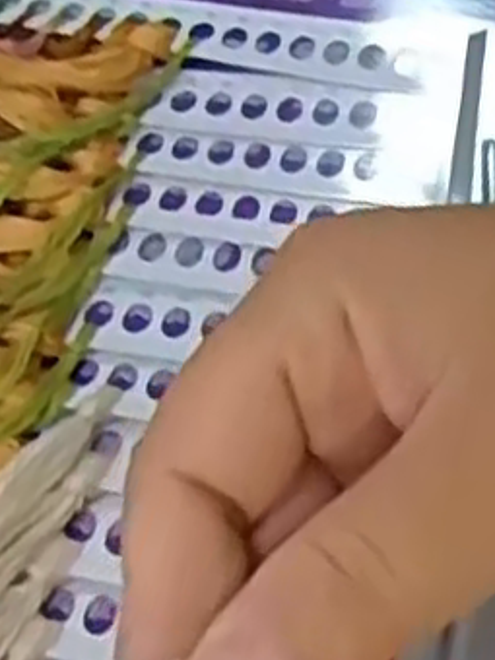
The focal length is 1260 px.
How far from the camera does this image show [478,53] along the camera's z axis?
0.454 metres

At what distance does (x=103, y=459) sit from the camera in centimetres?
40.3

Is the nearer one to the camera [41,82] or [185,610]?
[185,610]

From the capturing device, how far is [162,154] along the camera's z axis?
17.87 inches

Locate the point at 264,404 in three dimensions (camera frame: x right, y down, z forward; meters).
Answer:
(0.003, 0.011, 0.186)

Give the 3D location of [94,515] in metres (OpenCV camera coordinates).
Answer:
(-0.046, 0.056, 0.396)

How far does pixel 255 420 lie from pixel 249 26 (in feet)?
1.046

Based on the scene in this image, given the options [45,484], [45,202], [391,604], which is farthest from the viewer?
[45,202]

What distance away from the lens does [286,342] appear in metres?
0.186

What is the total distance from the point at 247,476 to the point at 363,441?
0.020 metres

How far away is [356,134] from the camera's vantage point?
0.448m

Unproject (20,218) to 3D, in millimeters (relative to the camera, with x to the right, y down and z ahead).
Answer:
(-77, -38, 437)

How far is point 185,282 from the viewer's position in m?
0.429

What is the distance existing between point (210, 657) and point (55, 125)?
0.300m

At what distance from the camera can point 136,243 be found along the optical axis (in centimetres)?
43.9

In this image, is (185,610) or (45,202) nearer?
(185,610)

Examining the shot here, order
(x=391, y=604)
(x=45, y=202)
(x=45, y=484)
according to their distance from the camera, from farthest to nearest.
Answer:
(x=45, y=202)
(x=45, y=484)
(x=391, y=604)

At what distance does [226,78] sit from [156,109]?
2.8cm

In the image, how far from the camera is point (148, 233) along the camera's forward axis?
44.0 centimetres

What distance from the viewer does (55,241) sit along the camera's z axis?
43.1 centimetres

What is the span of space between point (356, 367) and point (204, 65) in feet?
0.993

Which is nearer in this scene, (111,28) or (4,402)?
(4,402)
